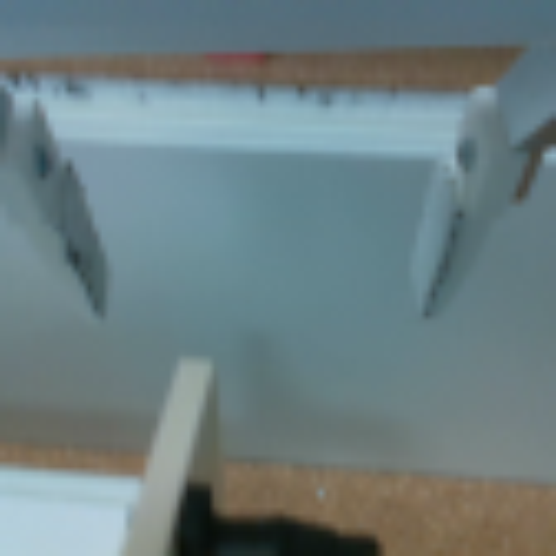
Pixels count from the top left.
how far between pixel (360,360) and pixel (373,195)
(Unit: centimeters) Answer in JSON.

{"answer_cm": 12.4}

Is pixel (129,221) less than 22 centimeters from the camera? Answer in JSON.

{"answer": false}

Please tell me the depth of pixel (89,486) as seen from the camera. (Unit: centimeters) Answer in JSON.

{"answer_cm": 33.9}

How far is pixel (360,360) from me, looking through this camera? (Unit: centimeters) Answer in JSON.

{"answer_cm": 43.4}

What's the camera's distance to pixel (393,168)? (Unit: centimeters) Answer in JSON.

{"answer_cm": 34.4}

For this image, determine the depth of pixel (182,122). (Unit: centimeters) Answer in JSON.

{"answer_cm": 36.6}

What's the range from the camera to pixel (373,195)? (Unit: centimeters) Answer in JSON.

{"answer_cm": 35.4}

What's the depth of pixel (221,168) in this frame? (Unit: centimeters) Answer in JSON.

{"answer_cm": 35.2}

